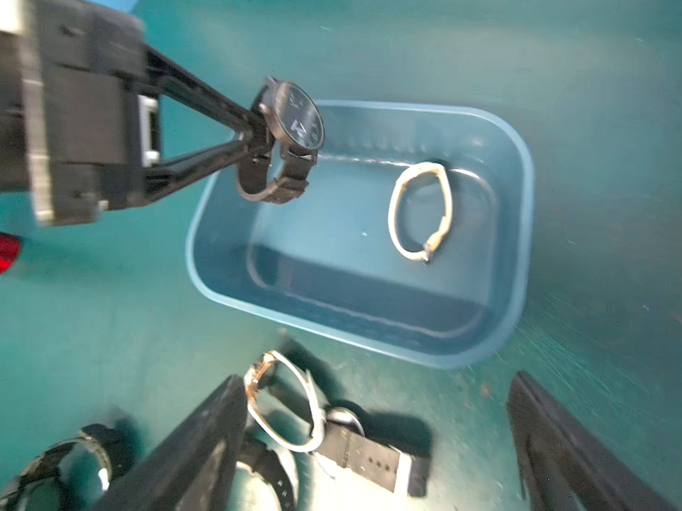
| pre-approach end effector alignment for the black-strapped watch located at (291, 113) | Left 4.6 centimeters, up 6.2 centimeters |
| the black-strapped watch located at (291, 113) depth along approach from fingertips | 12.4 centimeters |
